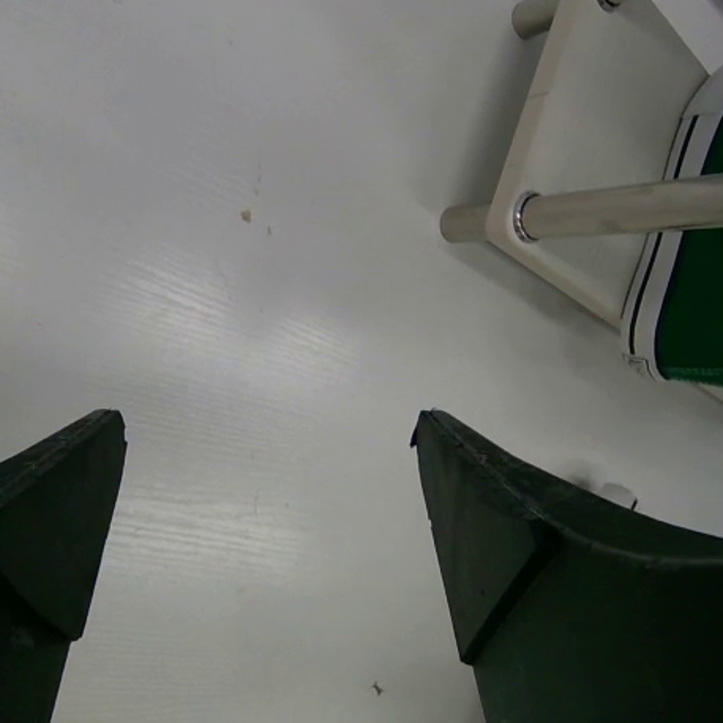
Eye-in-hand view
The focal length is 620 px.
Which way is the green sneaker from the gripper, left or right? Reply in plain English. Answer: I'd say right.
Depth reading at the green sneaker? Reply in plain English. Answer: Approximately 15.7 inches.
